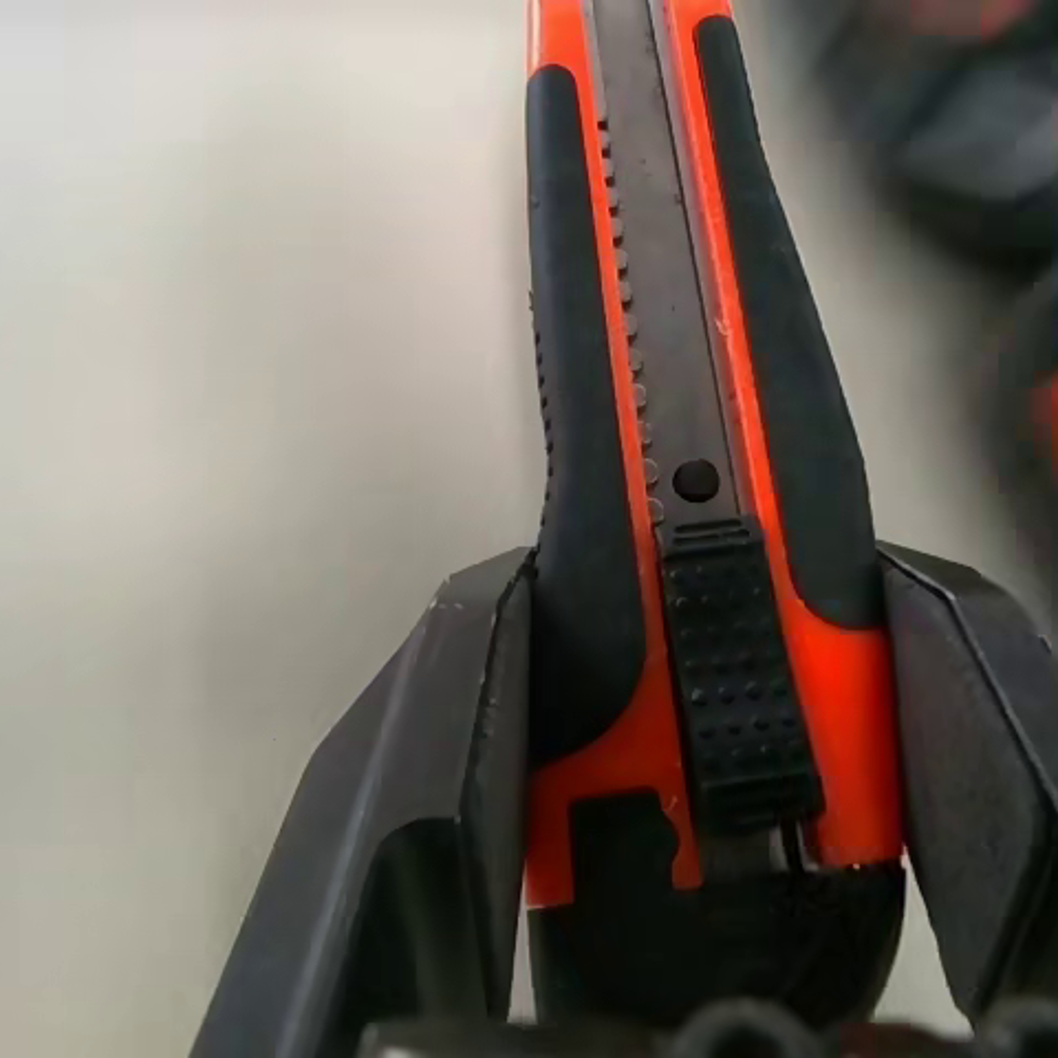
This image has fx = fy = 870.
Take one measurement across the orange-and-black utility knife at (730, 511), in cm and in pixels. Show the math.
Actual size ≈ 3.5 cm
Opposite edges: (545, 511), (869, 511)
Size in pixels = 869 − 545 = 324 px
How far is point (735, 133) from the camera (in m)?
0.11
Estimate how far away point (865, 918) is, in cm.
8.1
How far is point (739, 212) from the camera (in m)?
0.11
